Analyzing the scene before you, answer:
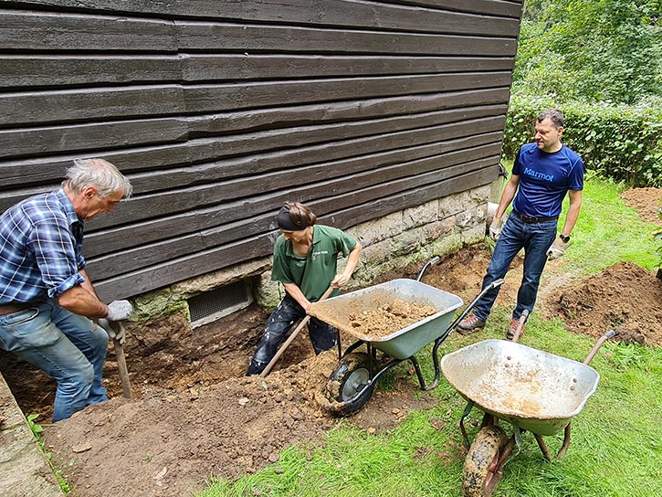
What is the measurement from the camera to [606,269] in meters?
5.61

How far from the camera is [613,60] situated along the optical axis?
15060 millimetres

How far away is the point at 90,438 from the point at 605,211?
8739 millimetres

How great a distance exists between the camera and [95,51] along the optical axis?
2.71 meters

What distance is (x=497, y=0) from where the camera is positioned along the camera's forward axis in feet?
18.6

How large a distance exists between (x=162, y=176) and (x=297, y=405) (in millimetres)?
1969

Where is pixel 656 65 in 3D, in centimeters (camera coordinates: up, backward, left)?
(584, -1436, -1031)

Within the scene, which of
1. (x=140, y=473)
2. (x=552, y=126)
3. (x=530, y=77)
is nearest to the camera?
(x=140, y=473)

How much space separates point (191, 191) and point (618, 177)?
1000 centimetres

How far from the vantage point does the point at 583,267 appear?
5969 mm

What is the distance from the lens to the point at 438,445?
286 centimetres

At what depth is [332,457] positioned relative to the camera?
8.77 feet

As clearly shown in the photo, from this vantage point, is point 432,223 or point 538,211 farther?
point 432,223

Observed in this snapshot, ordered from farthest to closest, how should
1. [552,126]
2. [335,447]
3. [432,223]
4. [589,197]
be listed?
1. [589,197]
2. [432,223]
3. [552,126]
4. [335,447]

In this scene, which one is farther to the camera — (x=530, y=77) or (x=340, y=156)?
(x=530, y=77)

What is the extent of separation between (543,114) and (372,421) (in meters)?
2.89

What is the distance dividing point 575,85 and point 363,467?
1733cm

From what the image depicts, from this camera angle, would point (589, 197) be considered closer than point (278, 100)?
No

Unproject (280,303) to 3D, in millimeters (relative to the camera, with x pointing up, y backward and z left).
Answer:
(-493, -3789, 456)

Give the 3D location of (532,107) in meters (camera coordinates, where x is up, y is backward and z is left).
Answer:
(3.75, -11.75, -5.33)

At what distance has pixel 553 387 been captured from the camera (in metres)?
2.73

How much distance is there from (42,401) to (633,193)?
34.1ft

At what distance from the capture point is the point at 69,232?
229cm
